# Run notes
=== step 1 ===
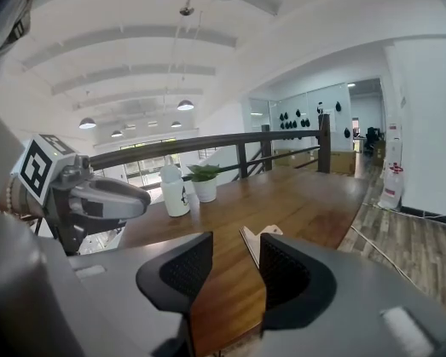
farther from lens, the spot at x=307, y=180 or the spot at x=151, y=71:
spot at x=151, y=71
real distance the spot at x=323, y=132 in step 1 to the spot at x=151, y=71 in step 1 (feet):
15
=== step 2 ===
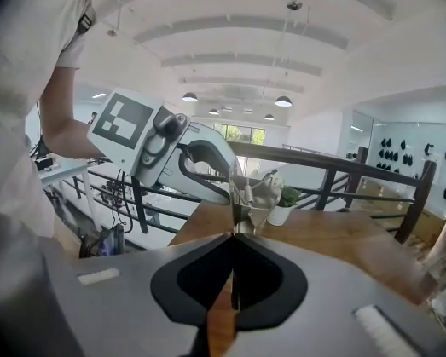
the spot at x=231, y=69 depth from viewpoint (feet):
12
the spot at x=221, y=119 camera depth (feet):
19
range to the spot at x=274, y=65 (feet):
10
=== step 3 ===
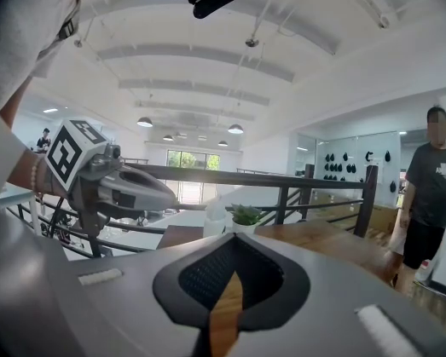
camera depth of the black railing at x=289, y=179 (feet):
3
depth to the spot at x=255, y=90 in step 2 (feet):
15
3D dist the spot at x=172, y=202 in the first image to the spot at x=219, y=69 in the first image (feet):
16
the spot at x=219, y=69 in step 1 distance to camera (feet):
12
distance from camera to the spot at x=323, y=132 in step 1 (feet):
5
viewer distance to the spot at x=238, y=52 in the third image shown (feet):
7
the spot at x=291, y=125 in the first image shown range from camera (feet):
12
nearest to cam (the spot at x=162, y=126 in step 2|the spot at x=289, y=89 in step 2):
spot at x=162, y=126 in step 2
